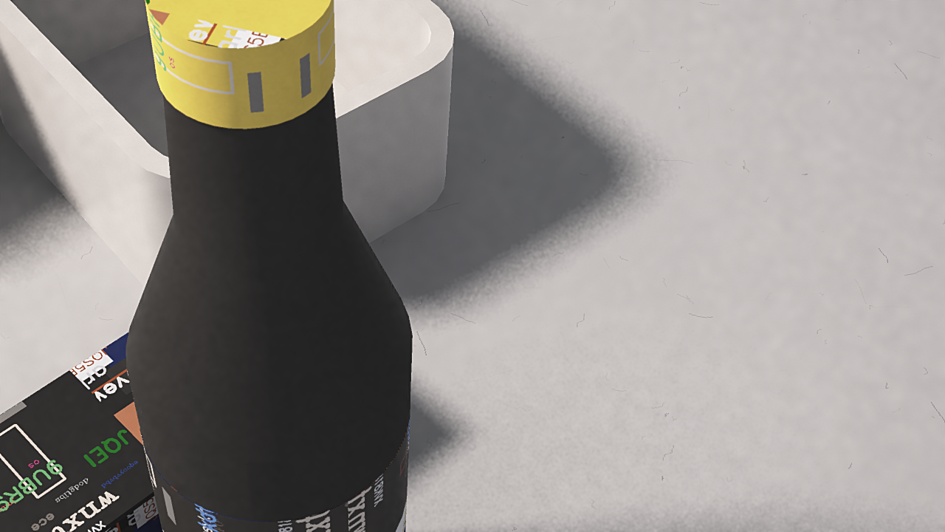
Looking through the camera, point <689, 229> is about 509 mm away.
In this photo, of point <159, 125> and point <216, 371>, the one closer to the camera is point <216, 371>.
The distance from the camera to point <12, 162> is 512 mm.
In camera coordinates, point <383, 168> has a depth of 472 mm.
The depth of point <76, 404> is 396 mm.
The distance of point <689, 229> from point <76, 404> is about 230 mm.
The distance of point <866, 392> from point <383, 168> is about 180 mm.
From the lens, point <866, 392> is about 465 mm away.
